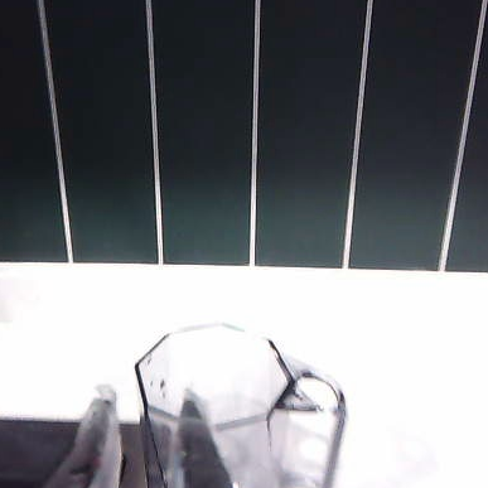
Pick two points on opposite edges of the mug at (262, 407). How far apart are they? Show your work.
Actual span ~ 10.1 cm
Opposite edges: (143, 407), (346, 407)
Apparent span = 346 - 143 = 203 px
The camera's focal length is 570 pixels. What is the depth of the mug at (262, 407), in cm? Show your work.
Depth = focal length * actual span / apparent span = 570 * 10.1 / 203 = 28.4 cm
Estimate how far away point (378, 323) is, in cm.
47.5
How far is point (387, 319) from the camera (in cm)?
47.4
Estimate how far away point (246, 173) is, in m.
0.445
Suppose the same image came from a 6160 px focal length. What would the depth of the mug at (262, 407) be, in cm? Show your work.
Depth = focal length * actual span / apparent span = 6160 * 10.1 / 203 = 306.5 cm
